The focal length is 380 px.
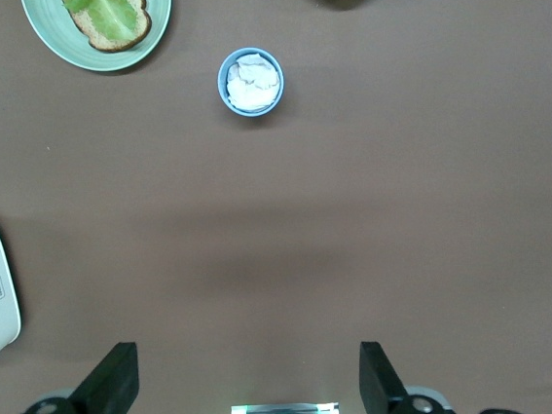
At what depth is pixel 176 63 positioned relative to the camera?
54.0 cm

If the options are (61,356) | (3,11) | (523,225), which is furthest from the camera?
(61,356)

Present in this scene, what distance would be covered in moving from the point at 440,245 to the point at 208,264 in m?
0.38

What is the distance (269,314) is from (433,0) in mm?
534

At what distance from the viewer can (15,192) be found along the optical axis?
1.906 feet

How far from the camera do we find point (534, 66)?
0.55 m

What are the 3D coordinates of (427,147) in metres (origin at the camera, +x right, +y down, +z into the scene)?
(0.230, -0.090, 0.572)

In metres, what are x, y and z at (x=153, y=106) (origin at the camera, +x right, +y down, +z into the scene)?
(-0.181, -0.148, 0.553)

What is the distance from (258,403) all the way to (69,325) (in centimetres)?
35.8

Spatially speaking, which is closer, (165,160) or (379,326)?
(165,160)

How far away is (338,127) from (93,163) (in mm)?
374

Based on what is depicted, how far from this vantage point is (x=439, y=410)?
4.01 inches

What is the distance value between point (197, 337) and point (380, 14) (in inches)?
22.85

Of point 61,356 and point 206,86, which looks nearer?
point 206,86

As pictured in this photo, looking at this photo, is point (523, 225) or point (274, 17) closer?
point (274, 17)

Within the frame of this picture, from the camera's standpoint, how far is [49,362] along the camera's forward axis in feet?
2.15

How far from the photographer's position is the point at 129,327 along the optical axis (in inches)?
25.14

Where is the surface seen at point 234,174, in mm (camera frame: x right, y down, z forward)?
(-64, -49, 579)

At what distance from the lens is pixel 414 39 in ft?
1.76

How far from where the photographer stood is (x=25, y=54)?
533 mm

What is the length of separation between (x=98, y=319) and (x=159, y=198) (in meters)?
0.24

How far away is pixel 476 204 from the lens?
1.948 ft

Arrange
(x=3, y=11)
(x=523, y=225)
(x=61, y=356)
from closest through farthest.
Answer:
(x=3, y=11), (x=523, y=225), (x=61, y=356)
